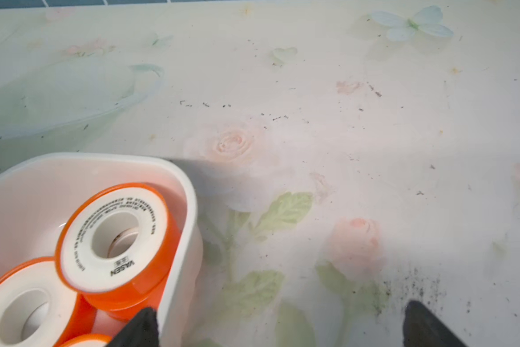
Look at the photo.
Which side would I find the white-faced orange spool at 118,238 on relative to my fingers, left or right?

left

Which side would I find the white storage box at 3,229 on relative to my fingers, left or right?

left

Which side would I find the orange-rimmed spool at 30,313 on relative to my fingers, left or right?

left

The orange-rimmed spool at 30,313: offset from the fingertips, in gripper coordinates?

left by 173 mm / down by 106 mm / forward by 75 mm

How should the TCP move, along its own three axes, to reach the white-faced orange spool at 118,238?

left by 114 mm / down by 68 mm / forward by 104 mm

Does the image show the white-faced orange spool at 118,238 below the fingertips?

no

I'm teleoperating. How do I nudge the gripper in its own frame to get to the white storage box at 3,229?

left by 207 mm / down by 68 mm / forward by 113 mm

